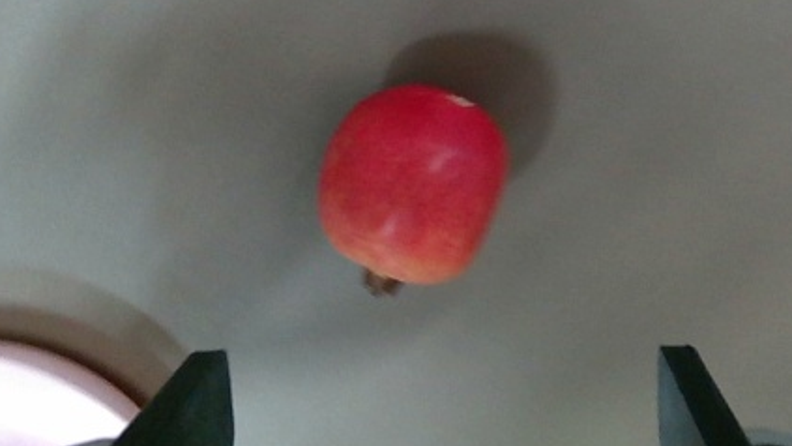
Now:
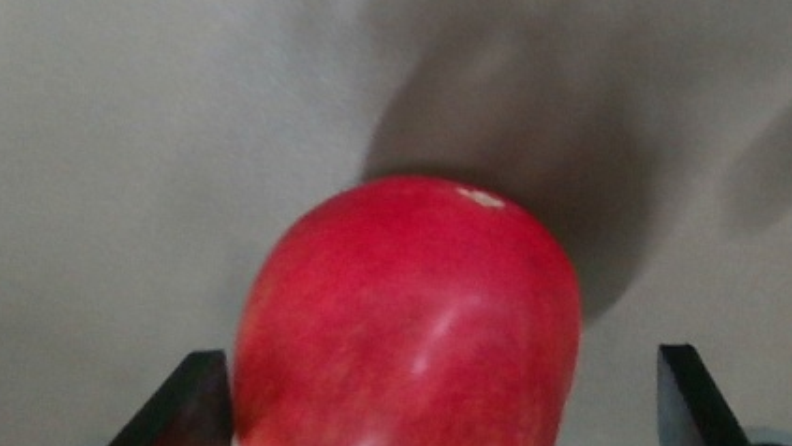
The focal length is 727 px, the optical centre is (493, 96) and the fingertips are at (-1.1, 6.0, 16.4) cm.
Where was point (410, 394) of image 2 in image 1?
[421, 191]
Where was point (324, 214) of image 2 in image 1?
[376, 102]
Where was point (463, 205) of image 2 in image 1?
[450, 105]
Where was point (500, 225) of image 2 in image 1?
[470, 117]
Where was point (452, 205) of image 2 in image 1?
[444, 104]
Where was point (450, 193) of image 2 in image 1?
[443, 98]
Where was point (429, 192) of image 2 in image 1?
[432, 96]
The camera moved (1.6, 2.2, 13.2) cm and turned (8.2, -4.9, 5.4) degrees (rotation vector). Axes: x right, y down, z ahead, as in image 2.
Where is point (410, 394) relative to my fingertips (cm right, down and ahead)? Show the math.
Match in image 1: (421, 191)
Lens distortion: small
Corrected for the turn = (421, 191) rotated by (-8.2, 4.9, -5.4) degrees = (497, 302)
Shift in y = 302 − 394 = -92 px
Pixels from centre = 302 − 96 = 206 px
Depth = (focal length × move down − pixels from centre × move ahead) ÷ shift = (727 × 2.2 − 206 × 13.2) ÷ (-92) = (1599.4 − 2719.2) ÷ (-92) = -1119.8 ÷ (-92) = 12.2 cm
Right of the camera = (x − centre x) × depth ÷ focal length = (410 − 493) × 12.2 ÷ 727 = -1.4 cm
Down from the camera = (y − centre y) × depth ÷ focal length = (394 − 96) × 12.2 ÷ 727 = 5.0 cm
Offset = (right, down, depth) − fingertips = (-1.4, 5.0, 12.2) − (-1.1, 6.0, 16.4) = (-0.3, -1.0, -4.2) cm
Is that point where the fingertips would close? maybe
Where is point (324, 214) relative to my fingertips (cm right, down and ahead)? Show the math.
Match in image 1: (376, 102)
Lens distortion: small
Corrected for the turn = (376, 102) rotated by (-8.2, 4.9, -5.4) degrees = (444, 214)
Shift in x = 444 − 324 = 120 px
Pixels from centre = 444 − 493 = -49 px
Depth = (focal length × move right − pixels from centre × move ahead) ÷ shift = (727 × 1.6 − (-49) × 13.2) ÷ 120 = (1163.2 − (-646.8)) ÷ 120 = 1810 ÷ 120 = 15.1 cm
Right of the camera = (x − centre x) × depth ÷ focal length = (324 − 493) × 15.1 ÷ 727 = -3.5 cm
Down from the camera = (y − centre y) × depth ÷ focal length = (214 − 96) × 15.1 ÷ 727 = 2.5 cm
Offset = (right, down, depth) − fingertips = (-3.5, 2.5, 15.1) − (-1.1, 6.0, 16.4) = (-2.4, -3.5, -1.3) cm
Is that point where the fingertips would close? no
